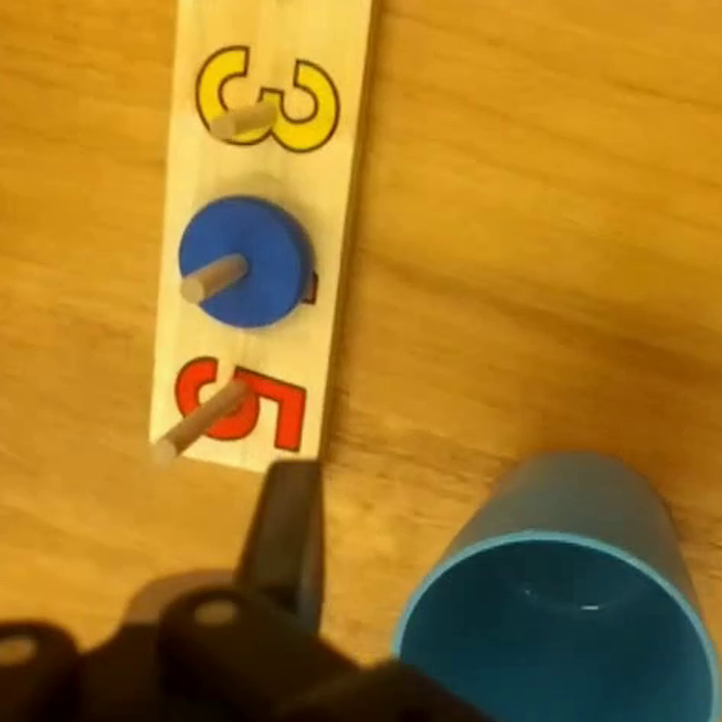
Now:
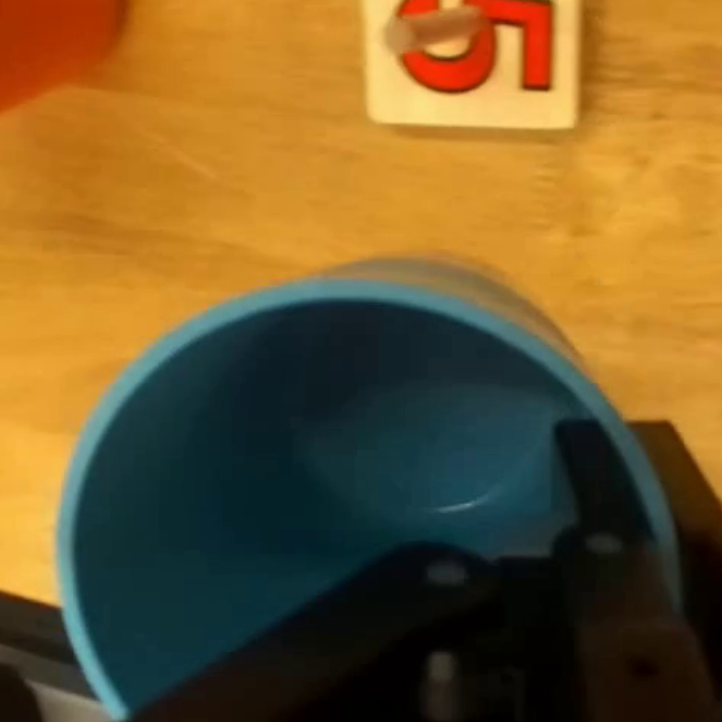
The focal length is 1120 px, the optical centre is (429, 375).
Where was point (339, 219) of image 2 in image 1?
[117, 506]
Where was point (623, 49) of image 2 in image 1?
[361, 422]
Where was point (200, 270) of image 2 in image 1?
out of view
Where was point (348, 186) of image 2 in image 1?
[127, 482]
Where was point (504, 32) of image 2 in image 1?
[265, 403]
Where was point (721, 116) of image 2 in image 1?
[431, 484]
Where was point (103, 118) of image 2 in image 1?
out of view
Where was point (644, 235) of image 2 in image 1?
[366, 560]
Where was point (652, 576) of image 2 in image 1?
on the gripper
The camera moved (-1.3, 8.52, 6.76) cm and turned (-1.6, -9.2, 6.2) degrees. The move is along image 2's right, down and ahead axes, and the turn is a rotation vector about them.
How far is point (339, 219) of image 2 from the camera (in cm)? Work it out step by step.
Same point in image 1: (117, 506)
Lens distortion: small
With the camera's turn undone = (117, 506) rotated by (1.6, 9.2, -6.2) degrees = (318, 493)
Parallax in y = 493 − 219 = 274 px
Pixels from centre = 493 − 375 = 118 px
Depth = (focal length × move down − pixels from centre × move ahead) ÷ parallax = (1120 × 8.52 − 118 × 6.76) ÷ 274 = (9542.4 − 797.68) ÷ 274 = 8744.72 ÷ 274 = 31.9 cm
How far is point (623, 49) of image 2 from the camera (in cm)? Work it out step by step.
Same point in image 1: (361, 422)
Lens distortion: small
With the camera's turn undone = (361, 422) rotated by (1.6, 9.2, -6.2) degrees = (545, 388)
Parallax in y = 388 − 49 = 339 px
Pixels from centre = 388 − 375 = 13 px
Depth = (focal length × move down − pixels from centre × move ahead) ÷ parallax = (1120 × 8.52 − 13 × 6.76) ÷ 339 = (9542.4 − 87.88) ÷ 339 = 9454.52 ÷ 339 = 27.9 cm
